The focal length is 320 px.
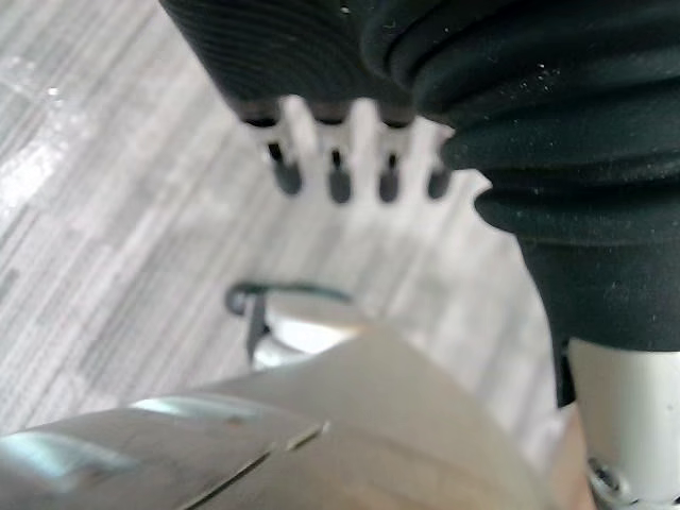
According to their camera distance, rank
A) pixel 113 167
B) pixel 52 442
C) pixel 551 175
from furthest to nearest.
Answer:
1. pixel 113 167
2. pixel 52 442
3. pixel 551 175

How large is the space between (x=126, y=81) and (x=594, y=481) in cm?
63.6

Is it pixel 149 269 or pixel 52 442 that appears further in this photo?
pixel 149 269

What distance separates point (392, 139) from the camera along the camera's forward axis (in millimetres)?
132

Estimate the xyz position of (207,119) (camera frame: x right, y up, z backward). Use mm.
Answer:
(-213, 217, -479)

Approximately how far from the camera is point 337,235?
0.505m

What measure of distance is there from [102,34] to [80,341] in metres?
0.436

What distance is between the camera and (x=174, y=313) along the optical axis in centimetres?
46.3

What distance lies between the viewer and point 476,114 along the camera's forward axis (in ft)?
0.197

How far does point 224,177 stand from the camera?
0.480 m

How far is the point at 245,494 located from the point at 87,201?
0.509m

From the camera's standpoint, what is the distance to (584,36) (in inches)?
1.72

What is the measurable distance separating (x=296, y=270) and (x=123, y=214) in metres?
0.257

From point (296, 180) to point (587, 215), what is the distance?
0.132 m

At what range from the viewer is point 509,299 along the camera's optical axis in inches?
22.22

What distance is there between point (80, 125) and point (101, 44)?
12.3 centimetres

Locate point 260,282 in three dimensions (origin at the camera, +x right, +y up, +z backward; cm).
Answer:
(-13.5, -2.6, -48.3)

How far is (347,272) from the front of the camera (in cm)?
50.6

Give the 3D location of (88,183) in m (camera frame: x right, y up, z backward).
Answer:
(-0.368, 0.115, -0.450)

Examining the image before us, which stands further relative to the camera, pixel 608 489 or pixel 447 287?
pixel 447 287

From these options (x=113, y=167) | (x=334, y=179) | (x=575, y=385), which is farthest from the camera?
(x=113, y=167)

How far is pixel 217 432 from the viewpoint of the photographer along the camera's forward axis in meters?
0.126

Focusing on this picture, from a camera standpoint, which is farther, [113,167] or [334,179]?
[113,167]
